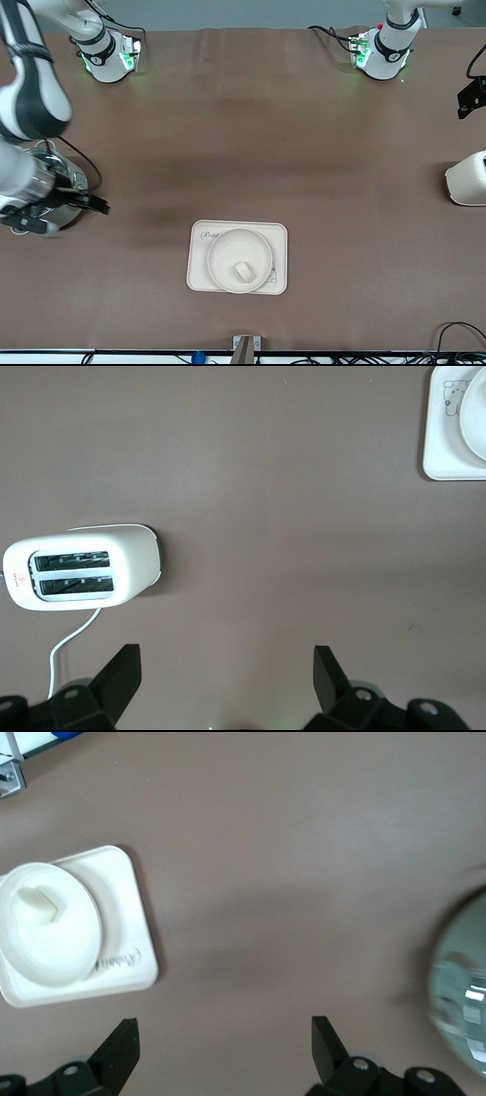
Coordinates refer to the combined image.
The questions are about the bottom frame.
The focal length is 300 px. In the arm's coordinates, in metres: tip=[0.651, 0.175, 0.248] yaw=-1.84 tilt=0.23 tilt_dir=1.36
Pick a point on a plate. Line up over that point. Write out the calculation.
Plate: pixel (72, 949)
Spot straight below the gripper: (277, 935)
Error right in the image ≈ -0.328 m
Error up in the image ≈ -0.031 m
Image right, in the arm's axes = (cos(yaw), sin(yaw)) = (cos(-1.84), sin(-1.84)) = (-0.266, -0.964)
Image up, in the arm's axes = (-sin(yaw), cos(yaw)) = (0.964, -0.266)
Move = error right * image right + error up * image up = -0.328 * (-0.266, -0.964) + (-0.031) * (0.964, -0.266) = (0.057, 0.324) m
New position = tip + move = (0.651, 0.175) + (0.057, 0.324) = (0.708, 0.499) m
Length of the move = sqrt(0.057^2 + 0.324^2) = 0.329 m
Lined up to begin with (within 0.02 m)? 0.329 >= 0.02, so no
